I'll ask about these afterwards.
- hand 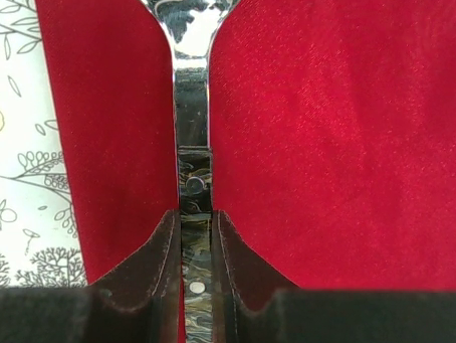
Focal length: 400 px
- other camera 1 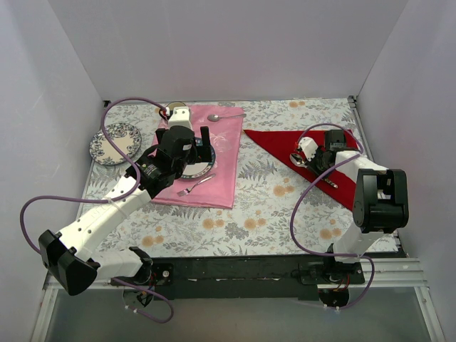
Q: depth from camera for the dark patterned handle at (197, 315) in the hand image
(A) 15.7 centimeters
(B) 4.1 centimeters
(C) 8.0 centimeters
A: A
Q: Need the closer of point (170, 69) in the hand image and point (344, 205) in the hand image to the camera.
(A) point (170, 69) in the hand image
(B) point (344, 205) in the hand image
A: A
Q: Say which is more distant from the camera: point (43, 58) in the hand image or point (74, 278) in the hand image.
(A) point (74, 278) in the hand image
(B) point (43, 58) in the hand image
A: A
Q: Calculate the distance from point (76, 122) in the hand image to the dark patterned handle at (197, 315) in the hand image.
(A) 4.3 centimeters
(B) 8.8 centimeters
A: B
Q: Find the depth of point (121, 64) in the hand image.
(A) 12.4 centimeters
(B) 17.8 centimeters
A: A
